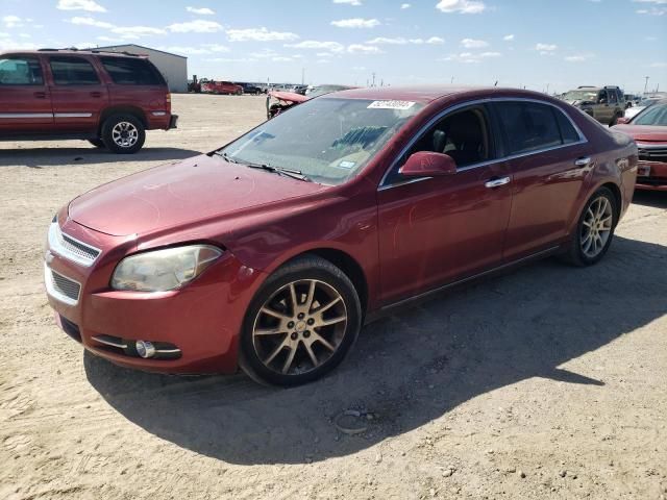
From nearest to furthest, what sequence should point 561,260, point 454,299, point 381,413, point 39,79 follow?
point 381,413 < point 454,299 < point 561,260 < point 39,79

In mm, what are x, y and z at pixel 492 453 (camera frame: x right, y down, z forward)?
(759, 973, 2674)

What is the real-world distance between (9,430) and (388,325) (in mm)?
2386

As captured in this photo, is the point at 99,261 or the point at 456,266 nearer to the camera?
the point at 99,261

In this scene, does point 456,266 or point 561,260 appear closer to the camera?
point 456,266

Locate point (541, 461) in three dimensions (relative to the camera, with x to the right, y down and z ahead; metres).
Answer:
(0.97, 0.99, 2.62)

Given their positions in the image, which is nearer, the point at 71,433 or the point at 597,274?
the point at 71,433

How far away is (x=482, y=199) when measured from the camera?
392cm

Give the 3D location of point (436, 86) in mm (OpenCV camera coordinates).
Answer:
(813, -1291, 4434)

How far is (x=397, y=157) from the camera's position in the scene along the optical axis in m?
3.49

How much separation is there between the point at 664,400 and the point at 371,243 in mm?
1863

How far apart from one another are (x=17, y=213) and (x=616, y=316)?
6430 mm

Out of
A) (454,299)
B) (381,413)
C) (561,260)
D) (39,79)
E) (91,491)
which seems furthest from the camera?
(39,79)

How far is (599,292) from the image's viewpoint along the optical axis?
472 cm

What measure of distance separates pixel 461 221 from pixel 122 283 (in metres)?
2.22

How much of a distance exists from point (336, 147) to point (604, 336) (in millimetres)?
2281

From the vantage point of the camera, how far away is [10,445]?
2.64m

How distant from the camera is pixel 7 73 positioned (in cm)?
1050

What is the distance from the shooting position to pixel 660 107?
954 cm

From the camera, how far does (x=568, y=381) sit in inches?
130

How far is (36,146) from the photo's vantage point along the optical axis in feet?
42.1

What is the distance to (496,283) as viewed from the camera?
192 inches

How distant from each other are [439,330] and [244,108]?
93.9ft
